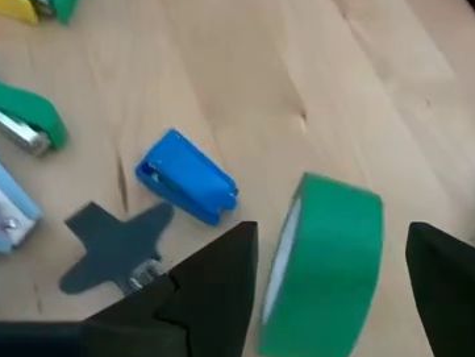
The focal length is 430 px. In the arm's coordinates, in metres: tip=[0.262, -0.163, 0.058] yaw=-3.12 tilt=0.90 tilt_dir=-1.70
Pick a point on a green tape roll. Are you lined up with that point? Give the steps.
Green tape roll: pixel (328, 260)
Where the gripper would land if lowered straight down: (331, 240)
Gap right in the image ≈ 0.000 m
Gap up in the image ≈ -0.005 m
Image right, in the arm's axes = (cos(yaw), sin(yaw)) = (cos(-3.12), sin(-3.12)) = (-1.000, -0.022)
Image up, in the arm's axes = (-sin(yaw), cos(yaw)) = (0.022, -1.000)
Move = gap right × image right + gap up × image up = 0.000 × (-1.000, -0.022) + (-0.005) × (0.022, -1.000) = (0.000, 0.005) m
Target = tip + move = (0.262, -0.163) + (0.000, 0.005) = (0.262, -0.158) m
Length of the move = √(0.000² + 0.005²) = 0.005 m
Lined up (within 0.02 m)? 0.005 < 0.02, so yes
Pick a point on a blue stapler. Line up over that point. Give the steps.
Blue stapler: pixel (178, 173)
Where the gripper would land if lowered straight down: (331, 240)
Gap right in the image ≈ -0.045 m
Gap up in the image ≈ 0.037 m
Image right, in the arm's axes = (cos(yaw), sin(yaw)) = (cos(-3.12), sin(-3.12)) = (-1.000, -0.022)
Image up, in the arm's axes = (-sin(yaw), cos(yaw)) = (0.022, -1.000)
Move = gap right × image right + gap up × image up = -0.045 × (-1.000, -0.022) + 0.037 × (0.022, -1.000) = (0.046, -0.036) m
Target = tip + move = (0.262, -0.163) + (0.046, -0.036) = (0.308, -0.199) m
Length of the move = √(0.046² + (-0.036)²) = 0.058 m
Lined up before the move (within 0.02 m)? 0.058 ≥ 0.02, so no
